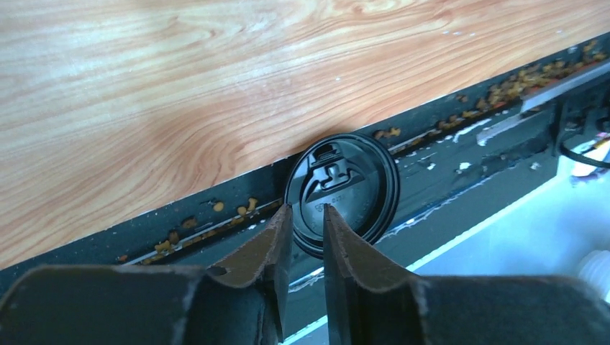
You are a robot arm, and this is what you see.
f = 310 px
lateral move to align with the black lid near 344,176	2.5 cm right
